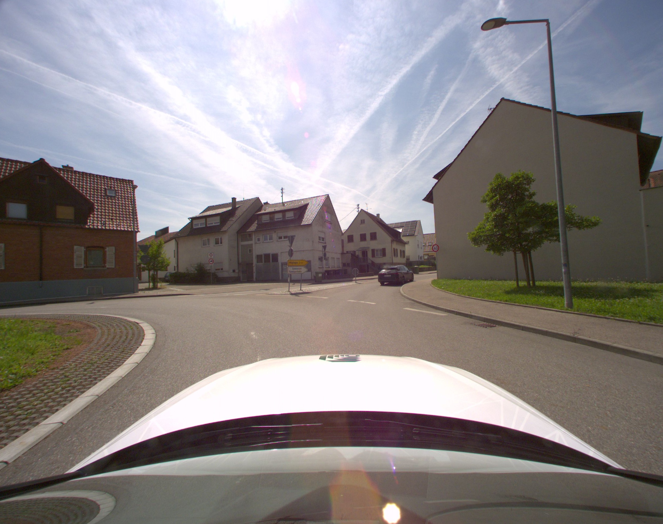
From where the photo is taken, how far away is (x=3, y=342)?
447 centimetres

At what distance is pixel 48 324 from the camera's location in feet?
20.9

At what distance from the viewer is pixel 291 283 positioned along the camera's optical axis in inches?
969

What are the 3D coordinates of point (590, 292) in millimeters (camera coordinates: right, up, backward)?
(8474, -1035, -8277)

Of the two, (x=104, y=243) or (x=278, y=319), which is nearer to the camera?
(x=278, y=319)

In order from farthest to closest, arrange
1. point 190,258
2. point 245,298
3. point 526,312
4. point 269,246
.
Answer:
point 190,258
point 269,246
point 245,298
point 526,312

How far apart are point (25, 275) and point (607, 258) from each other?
1297 inches

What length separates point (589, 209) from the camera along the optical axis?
1301 cm

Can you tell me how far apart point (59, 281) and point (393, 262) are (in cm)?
3522

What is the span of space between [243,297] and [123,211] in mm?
14466

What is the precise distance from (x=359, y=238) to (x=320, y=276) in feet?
57.5

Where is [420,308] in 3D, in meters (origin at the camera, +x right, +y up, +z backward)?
(2.97, -1.68, -8.76)

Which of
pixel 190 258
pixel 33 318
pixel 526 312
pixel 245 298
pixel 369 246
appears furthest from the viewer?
pixel 369 246

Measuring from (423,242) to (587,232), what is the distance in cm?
4807

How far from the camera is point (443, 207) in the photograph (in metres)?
18.9

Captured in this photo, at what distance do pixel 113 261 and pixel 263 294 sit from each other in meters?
12.2

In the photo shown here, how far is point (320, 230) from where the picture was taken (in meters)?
29.9

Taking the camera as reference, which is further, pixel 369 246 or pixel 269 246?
pixel 369 246

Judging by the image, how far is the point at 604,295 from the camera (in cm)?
742

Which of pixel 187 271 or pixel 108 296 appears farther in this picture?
pixel 187 271

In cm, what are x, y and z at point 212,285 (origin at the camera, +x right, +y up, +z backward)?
(-1354, -265, -2714)

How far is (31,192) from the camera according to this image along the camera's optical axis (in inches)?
616

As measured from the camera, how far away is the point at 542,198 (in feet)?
47.4
